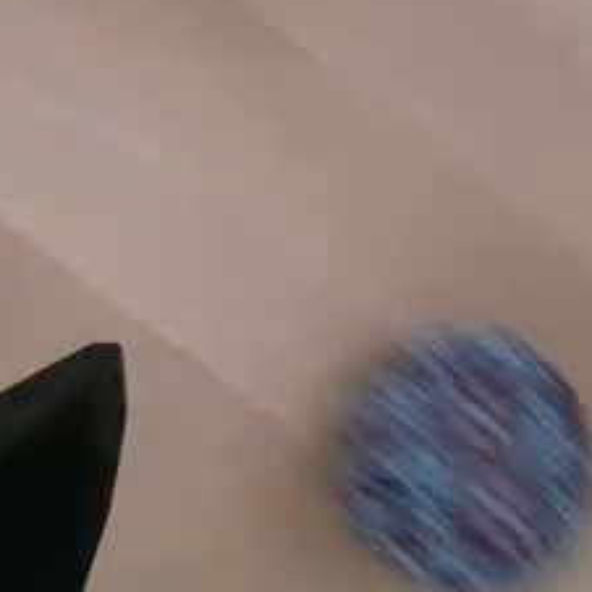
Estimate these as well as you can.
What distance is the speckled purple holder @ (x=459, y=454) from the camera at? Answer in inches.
8.2 in.
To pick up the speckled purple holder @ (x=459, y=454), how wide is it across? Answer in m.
0.069 m.
